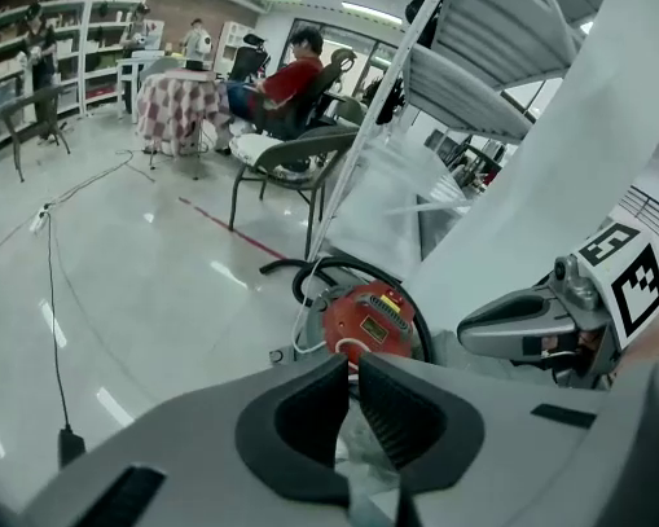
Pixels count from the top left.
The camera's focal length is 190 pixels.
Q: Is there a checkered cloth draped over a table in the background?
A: Yes, a checkered cloth hangs over a table there.
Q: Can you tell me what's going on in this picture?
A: A gripper is held above the shiny floor of a workshop-like room, with a red machine and black hose nearby, and chairs, shelves and people in the background.
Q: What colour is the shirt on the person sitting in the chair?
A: The shirt is red.
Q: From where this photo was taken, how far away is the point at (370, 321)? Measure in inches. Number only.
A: 16.4
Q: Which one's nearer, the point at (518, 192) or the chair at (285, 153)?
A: point at (518, 192)
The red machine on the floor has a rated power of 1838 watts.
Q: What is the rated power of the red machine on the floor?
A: 1838 watts
